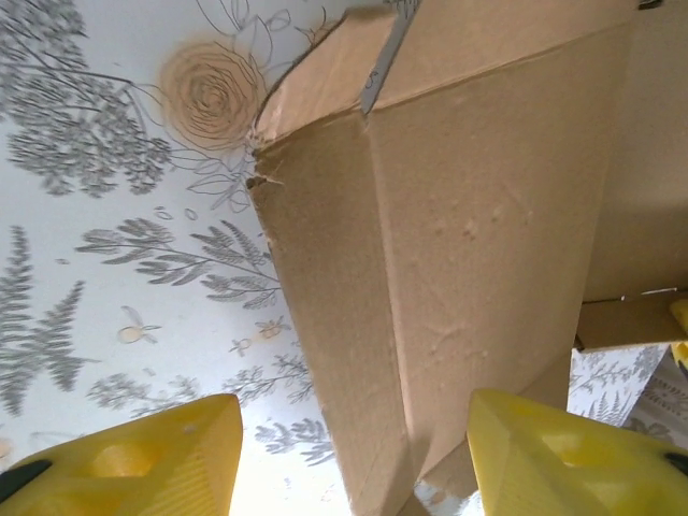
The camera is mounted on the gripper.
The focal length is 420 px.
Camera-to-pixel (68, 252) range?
0.155 m
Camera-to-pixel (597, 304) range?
0.296 m
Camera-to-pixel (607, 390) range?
0.468 m
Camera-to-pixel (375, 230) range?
0.132 m
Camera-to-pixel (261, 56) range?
0.164 m
